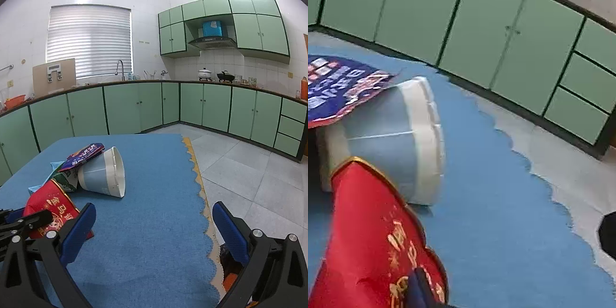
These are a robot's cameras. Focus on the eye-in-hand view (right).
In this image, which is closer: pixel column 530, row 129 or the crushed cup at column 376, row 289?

crushed cup at column 376, row 289

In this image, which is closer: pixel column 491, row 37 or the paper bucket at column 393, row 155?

paper bucket at column 393, row 155

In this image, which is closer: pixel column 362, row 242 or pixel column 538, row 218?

pixel column 362, row 242

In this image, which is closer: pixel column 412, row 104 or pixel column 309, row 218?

pixel column 309, row 218

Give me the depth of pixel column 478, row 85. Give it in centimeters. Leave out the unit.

220.8

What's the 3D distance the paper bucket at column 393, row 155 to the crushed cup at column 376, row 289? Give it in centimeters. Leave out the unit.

12.2

